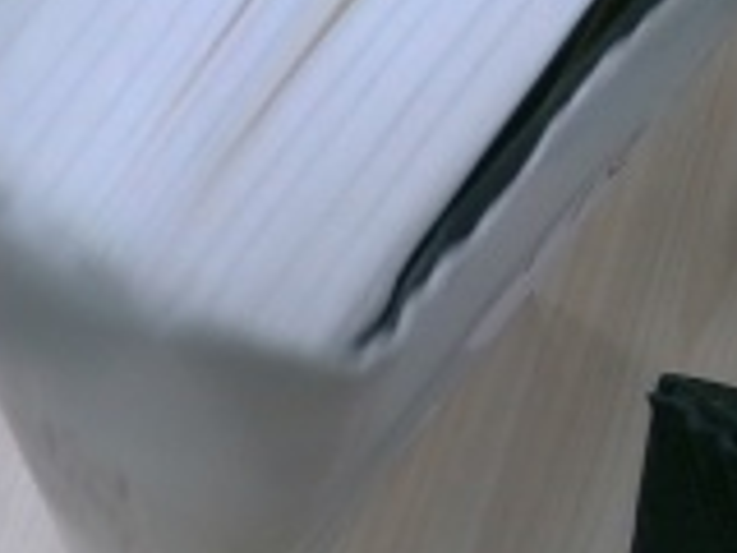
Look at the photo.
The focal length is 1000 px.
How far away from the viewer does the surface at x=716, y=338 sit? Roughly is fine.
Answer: 12 in
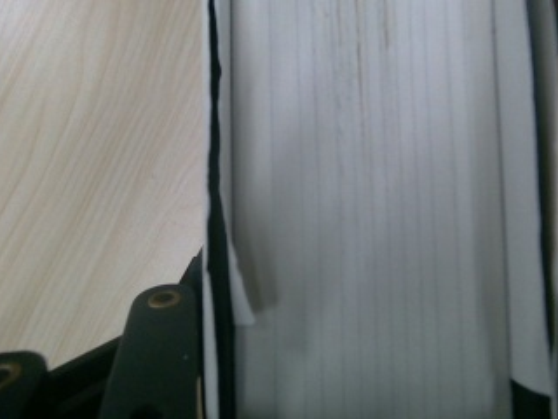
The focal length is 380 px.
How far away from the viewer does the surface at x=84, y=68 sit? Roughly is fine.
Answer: 11 in
